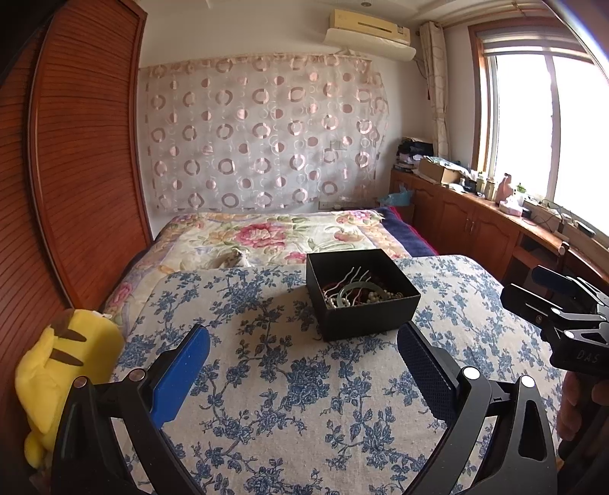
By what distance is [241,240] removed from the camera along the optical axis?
118.2 cm

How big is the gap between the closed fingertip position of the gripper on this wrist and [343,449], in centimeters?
14.6

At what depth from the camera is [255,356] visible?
0.255 metres

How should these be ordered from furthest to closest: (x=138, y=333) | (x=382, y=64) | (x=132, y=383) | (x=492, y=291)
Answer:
(x=382, y=64)
(x=492, y=291)
(x=138, y=333)
(x=132, y=383)

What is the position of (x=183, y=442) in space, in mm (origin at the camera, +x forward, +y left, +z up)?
(150, 116, -176)

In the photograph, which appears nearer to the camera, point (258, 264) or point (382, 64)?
point (258, 264)

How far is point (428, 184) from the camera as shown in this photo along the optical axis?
5.436ft

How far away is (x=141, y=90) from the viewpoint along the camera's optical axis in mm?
1310

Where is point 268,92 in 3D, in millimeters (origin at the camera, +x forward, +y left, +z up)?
(1624, 303, 1431)

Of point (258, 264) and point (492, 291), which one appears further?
point (258, 264)

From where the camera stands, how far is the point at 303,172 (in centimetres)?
204.7

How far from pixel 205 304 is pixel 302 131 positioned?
1944 millimetres

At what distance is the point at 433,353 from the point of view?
0.251 ft

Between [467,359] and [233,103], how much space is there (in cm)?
217.9

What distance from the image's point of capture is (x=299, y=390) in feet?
0.717

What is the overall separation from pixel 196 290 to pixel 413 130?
2.490 meters

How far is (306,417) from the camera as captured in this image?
0.626ft

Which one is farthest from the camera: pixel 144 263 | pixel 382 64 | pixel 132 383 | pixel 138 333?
pixel 382 64

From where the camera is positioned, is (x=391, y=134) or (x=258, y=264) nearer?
(x=258, y=264)

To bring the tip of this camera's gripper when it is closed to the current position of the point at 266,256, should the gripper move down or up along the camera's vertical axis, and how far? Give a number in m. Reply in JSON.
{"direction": "up", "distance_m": 0.047}

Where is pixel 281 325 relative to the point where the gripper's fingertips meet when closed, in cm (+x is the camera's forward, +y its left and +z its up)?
(17.2, 3.1, -5.4)

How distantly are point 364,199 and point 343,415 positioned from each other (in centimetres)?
224.3

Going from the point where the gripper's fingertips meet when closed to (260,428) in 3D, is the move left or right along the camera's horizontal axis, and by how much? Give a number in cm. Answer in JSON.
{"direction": "left", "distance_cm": 4.1}

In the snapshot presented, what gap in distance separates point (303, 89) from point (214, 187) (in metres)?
1.200

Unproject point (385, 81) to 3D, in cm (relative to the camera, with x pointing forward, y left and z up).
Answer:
(168.9, -78.7, 172.1)

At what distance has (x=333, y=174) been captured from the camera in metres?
2.092

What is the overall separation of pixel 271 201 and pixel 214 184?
559mm
